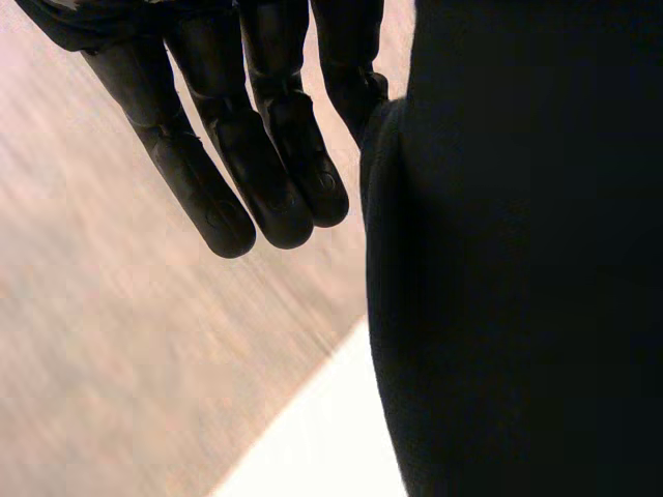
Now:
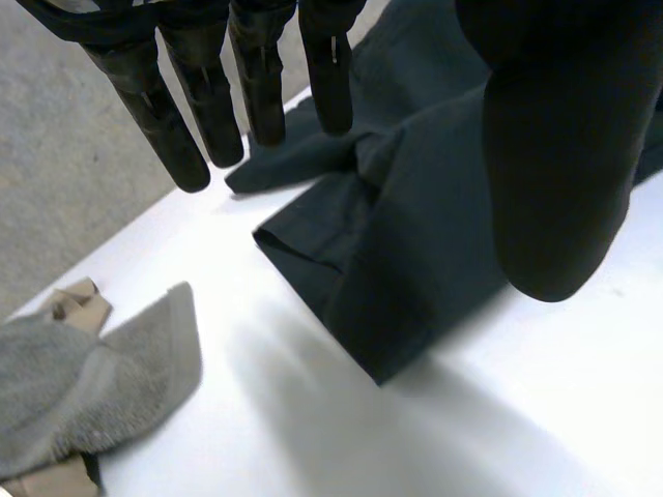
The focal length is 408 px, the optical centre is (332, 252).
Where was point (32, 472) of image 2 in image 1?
out of view
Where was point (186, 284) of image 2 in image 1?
out of view
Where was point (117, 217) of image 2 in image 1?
[217, 474]
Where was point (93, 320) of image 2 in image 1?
out of view
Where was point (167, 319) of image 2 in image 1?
out of view
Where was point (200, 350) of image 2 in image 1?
out of view
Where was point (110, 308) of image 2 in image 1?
out of view
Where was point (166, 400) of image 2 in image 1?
out of view
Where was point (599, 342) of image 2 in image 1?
out of view
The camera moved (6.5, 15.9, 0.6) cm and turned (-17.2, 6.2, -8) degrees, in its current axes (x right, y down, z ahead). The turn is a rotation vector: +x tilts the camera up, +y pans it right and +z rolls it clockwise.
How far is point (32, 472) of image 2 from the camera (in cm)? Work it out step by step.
Same point in image 1: out of view, so can't triangulate
Estimated depth ≈ 21.8 cm
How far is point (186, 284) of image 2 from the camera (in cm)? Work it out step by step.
Same point in image 1: out of view, so can't triangulate
Estimated depth ≈ 37.1 cm
